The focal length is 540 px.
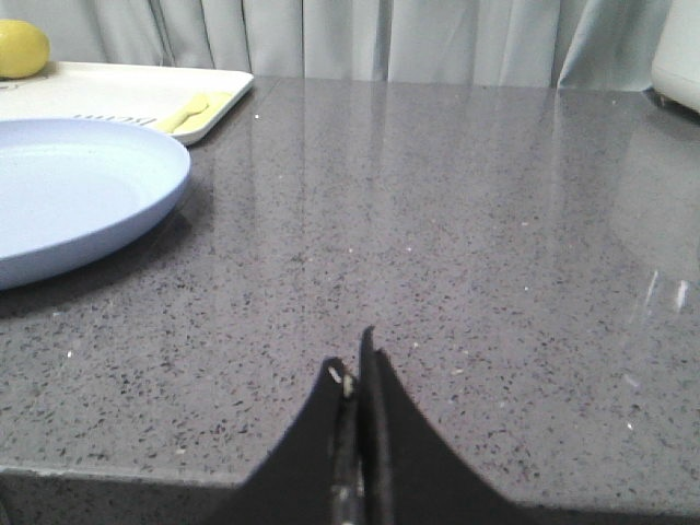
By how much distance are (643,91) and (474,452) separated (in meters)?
0.693

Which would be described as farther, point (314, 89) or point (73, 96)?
point (314, 89)

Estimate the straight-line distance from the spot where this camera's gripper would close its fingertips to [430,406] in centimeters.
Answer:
10.1

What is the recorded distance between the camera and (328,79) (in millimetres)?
730

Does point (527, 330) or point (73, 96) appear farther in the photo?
point (73, 96)

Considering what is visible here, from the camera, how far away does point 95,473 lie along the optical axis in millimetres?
178

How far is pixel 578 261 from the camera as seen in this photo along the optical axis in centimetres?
31.2

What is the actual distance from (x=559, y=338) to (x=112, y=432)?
19.1 centimetres

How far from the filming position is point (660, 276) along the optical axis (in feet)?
0.989

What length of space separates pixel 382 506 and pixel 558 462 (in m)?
0.148

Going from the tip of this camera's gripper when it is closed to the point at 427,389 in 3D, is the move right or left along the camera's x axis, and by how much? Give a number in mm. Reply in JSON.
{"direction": "right", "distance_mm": 29}

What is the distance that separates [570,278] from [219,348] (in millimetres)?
190

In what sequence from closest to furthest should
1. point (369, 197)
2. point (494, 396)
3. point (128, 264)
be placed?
point (494, 396)
point (128, 264)
point (369, 197)

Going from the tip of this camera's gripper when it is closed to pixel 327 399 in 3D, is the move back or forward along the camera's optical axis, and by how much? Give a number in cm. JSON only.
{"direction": "back", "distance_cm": 2.4}

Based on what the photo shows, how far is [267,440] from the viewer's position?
0.192m

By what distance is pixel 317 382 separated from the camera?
10.0cm

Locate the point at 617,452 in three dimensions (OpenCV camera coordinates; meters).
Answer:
(0.096, 0.072, 0.193)

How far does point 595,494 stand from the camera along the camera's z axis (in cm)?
17.7

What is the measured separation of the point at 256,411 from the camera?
203 mm

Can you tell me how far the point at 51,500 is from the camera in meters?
0.180

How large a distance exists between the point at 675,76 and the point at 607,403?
51.1 centimetres

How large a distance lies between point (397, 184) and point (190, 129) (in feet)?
0.656

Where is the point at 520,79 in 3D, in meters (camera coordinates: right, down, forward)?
(0.229, -0.225, 0.714)

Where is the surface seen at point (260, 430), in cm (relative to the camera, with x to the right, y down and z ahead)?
(-3.1, 6.5, 19.6)

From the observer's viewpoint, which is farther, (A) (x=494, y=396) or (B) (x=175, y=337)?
(B) (x=175, y=337)

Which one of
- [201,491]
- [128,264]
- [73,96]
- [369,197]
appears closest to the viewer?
[201,491]

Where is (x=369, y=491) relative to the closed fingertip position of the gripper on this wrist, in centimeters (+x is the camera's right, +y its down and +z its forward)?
(0.0, 0.5, -3.4)
